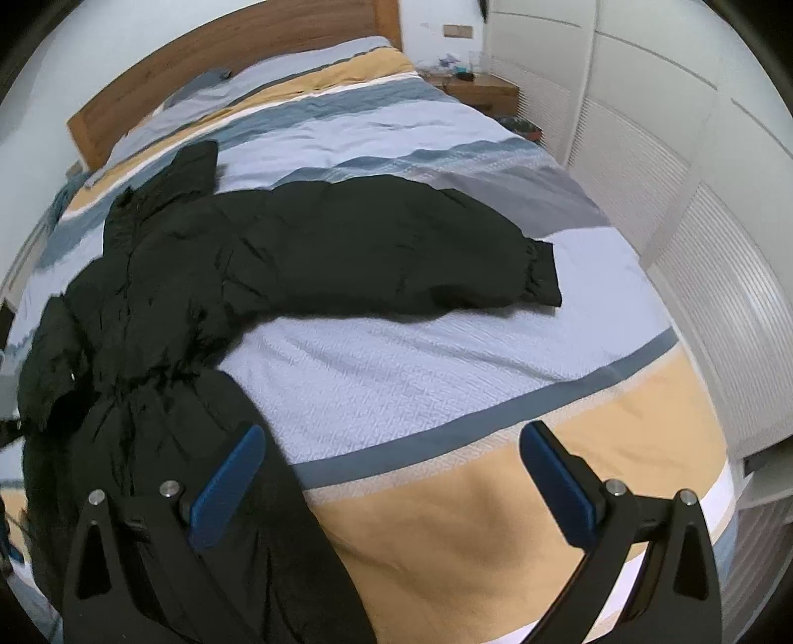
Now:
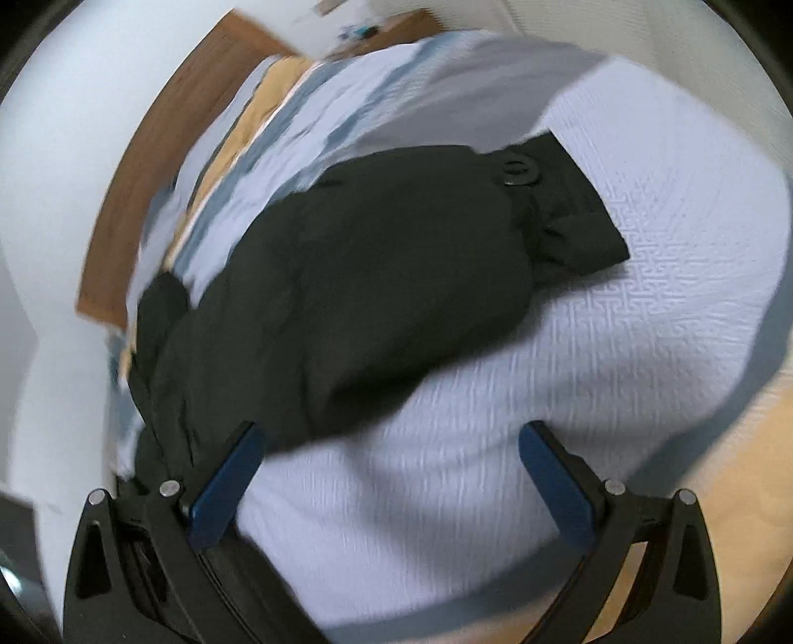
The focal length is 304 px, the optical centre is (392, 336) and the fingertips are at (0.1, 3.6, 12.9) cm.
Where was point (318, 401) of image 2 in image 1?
[410, 292]
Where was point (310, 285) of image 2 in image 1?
[427, 237]
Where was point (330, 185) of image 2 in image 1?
[456, 201]
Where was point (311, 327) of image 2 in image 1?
[420, 256]
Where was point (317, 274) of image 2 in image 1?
[434, 235]
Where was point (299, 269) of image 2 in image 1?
[425, 227]
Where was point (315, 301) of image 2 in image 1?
[427, 246]
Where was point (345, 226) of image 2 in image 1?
[457, 225]
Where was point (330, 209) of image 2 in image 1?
[455, 213]
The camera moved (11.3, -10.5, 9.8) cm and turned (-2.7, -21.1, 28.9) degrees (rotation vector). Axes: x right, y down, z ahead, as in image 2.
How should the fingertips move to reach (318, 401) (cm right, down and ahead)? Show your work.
In image 1: (410, 292)
Lens distortion: small
With the camera's turn undone = (410, 292) rotated by (2.7, 21.1, -28.9) degrees = (495, 241)
Parallax in x = 495 - 318 = 177 px
Pixels from centre = 495 - 392 = 103 px
Depth = (focal length * move right - pixels from centre * move ahead) / parallax = (304 * 11.3 - 103 * 9.8) / 177 = (3435.2 - 1009.4) / 177 = 2425.8 / 177 = 13.7 cm
Right of the camera ~ -3.4 cm
Down from the camera ~ 3.1 cm
Offset = (right, down, depth) - fingertips = (-3.4, 3.1, 13.7) - (0.1, 3.6, 12.9) = (-3.5, -0.5, 0.8) cm
Between the fingers? maybe
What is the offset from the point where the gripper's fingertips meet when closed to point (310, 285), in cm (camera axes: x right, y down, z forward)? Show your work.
In image 1: (427, 237)
Lens distortion: small
With the camera's turn undone = (427, 237) rotated by (2.7, 21.1, -28.9) degrees = (483, 178)
Parallax in x = 483 - 310 = 173 px
Pixels from centre = 483 - 392 = 91 px
Depth = (focal length * move right - pixels from centre * move ahead) / parallax = (304 * 11.3 - 91 * 9.8) / 173 = (3435.2 - 891.8) / 173 = 2543.4 / 173 = 14.7 cm
Right of the camera ~ -4.1 cm
Down from the camera ~ -2.6 cm
Offset = (right, down, depth) - fingertips = (-4.1, -2.6, 14.7) - (0.1, 3.6, 12.9) = (-4.2, -6.2, 1.8) cm
Between the fingers? no
